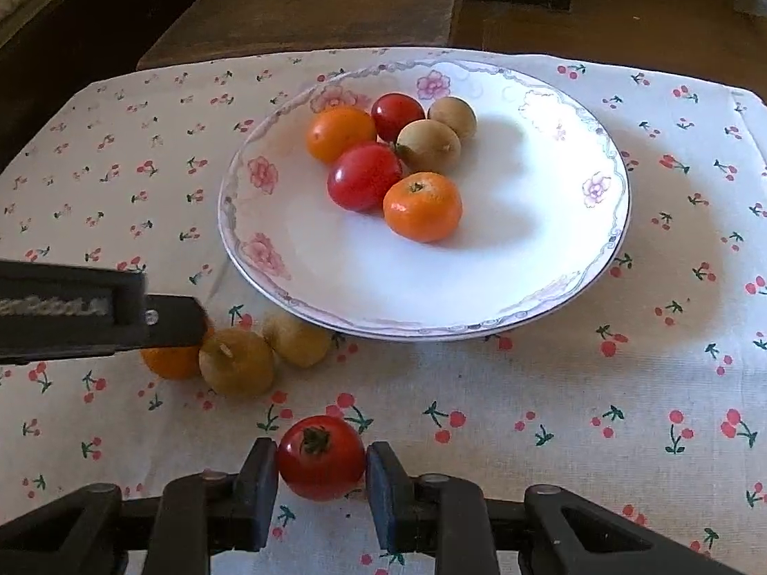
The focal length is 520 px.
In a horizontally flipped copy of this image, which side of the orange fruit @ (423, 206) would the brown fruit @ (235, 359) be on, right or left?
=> Right
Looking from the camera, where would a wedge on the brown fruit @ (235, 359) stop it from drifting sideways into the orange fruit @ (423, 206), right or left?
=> Right
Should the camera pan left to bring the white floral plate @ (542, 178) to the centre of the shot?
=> No
